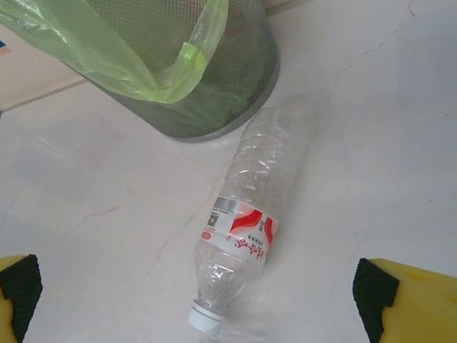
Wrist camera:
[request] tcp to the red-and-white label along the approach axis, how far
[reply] Roughly 6.4 inches.
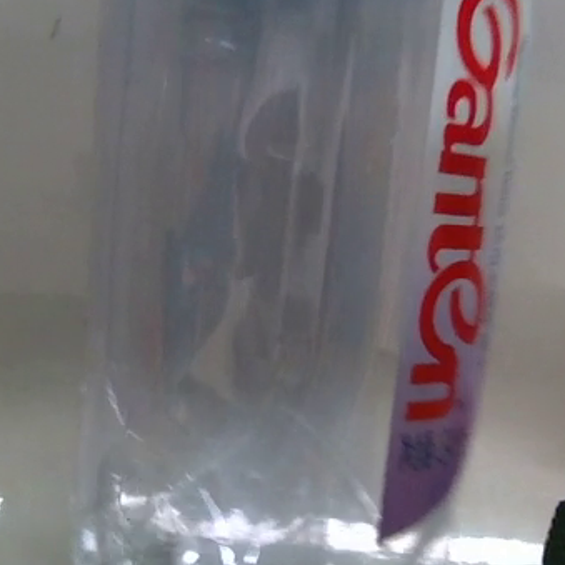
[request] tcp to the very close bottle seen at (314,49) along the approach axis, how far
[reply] Roughly 2.1 inches.
